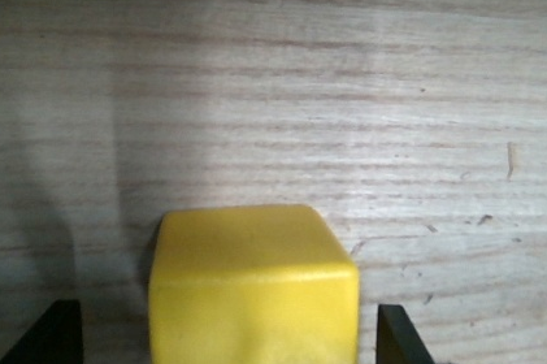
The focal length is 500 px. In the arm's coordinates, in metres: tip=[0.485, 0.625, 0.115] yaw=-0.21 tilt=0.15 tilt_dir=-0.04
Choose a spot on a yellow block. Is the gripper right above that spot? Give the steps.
Yellow block: at (252, 319)
Going straight down, the gripper lands at: (233, 316)
Gap right in the picture: about 0.001 m
Gap up in the picture: about 0.022 m
Picture right, in the arm's axes = (cos(yaw), sin(yaw)) = (cos(-0.21), sin(-0.21)) = (0.978, -0.208)
Picture up, in the arm's axes = (-sin(yaw), cos(yaw)) = (0.208, 0.978)
Move = gap right * picture right + gap up * picture up = 0.001 * (0.978, -0.208) + 0.022 * (0.208, 0.978) = (0.006, 0.021) m
Target = tip + move = (0.485, 0.625) + (0.006, 0.021) = (0.491, 0.646) m
Length of the move = sqrt(0.006^2 + 0.021^2) = 0.022 m
Lined up (within 0.02 m)? 0.022 >= 0.02, so no
